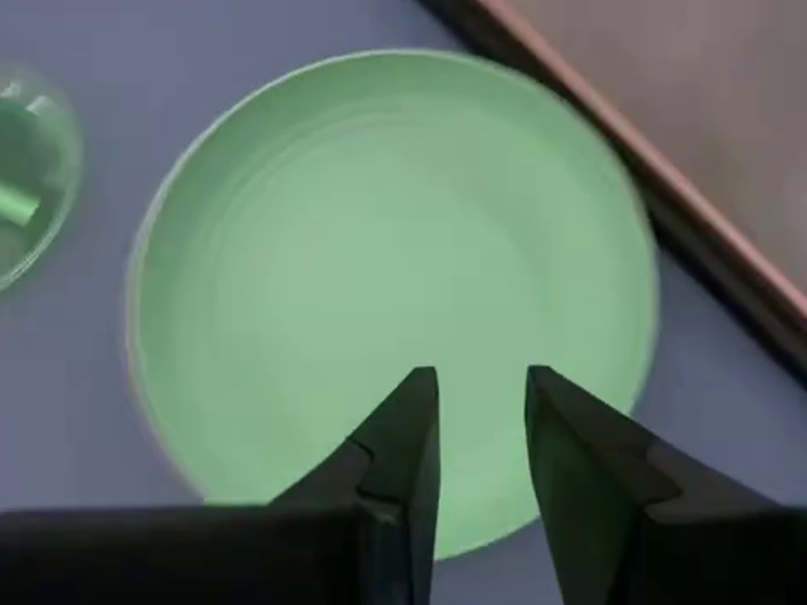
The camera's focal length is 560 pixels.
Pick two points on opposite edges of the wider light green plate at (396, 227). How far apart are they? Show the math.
Physical span: about 25.7 cm
Edge pixels: (142, 232), (651, 355)
Span in the image = sqrt((651 - 142)^2 + (355 - 232)^2) = 524 px
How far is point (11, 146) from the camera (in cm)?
34.0
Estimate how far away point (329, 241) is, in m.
0.303
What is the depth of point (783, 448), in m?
0.285
